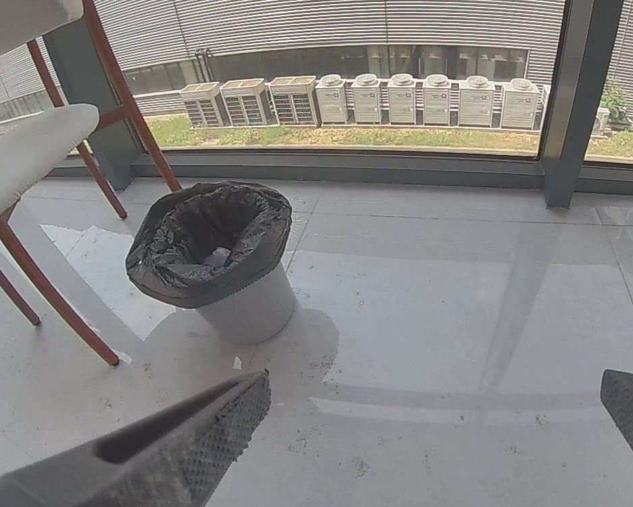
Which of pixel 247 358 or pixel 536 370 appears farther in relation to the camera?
pixel 247 358

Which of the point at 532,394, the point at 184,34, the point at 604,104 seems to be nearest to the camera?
the point at 532,394

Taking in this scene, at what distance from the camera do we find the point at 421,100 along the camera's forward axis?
0.854 meters

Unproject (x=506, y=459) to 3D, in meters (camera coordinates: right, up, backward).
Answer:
(0.274, -0.341, -0.465)

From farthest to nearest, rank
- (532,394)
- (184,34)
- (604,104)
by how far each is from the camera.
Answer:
1. (184,34)
2. (604,104)
3. (532,394)

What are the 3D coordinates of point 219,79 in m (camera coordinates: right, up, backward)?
(-0.316, 0.503, -1.011)

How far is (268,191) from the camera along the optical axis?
0.667 metres

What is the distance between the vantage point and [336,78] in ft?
2.923

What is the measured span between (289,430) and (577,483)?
48.2 centimetres

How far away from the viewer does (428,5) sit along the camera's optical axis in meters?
0.671

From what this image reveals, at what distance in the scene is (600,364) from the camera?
0.499 m

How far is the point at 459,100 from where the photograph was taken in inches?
32.08

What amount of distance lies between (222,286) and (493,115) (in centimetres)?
77.5

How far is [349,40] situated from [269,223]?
1.775ft

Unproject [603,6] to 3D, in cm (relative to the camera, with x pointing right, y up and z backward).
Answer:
(50.5, 46.6, -40.3)

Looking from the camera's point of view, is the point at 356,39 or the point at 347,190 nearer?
the point at 356,39

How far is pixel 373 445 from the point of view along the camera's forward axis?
55.0cm

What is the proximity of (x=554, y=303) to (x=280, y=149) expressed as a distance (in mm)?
908

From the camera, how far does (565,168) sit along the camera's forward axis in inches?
26.99

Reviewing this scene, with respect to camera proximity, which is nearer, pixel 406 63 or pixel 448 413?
pixel 448 413

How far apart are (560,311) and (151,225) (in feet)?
2.656

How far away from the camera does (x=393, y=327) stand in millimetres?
684

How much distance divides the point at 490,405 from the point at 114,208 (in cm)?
116.9
